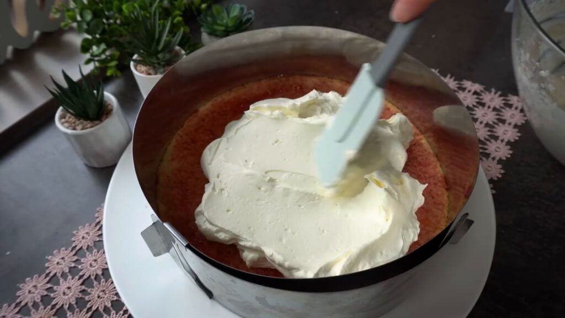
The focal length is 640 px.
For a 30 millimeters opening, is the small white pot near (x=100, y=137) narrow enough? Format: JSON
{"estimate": false}
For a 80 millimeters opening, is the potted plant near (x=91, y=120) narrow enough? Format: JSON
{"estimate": true}
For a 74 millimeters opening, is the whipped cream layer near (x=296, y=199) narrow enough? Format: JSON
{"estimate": false}
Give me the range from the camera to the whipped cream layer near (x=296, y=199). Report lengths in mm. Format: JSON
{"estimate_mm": 521}
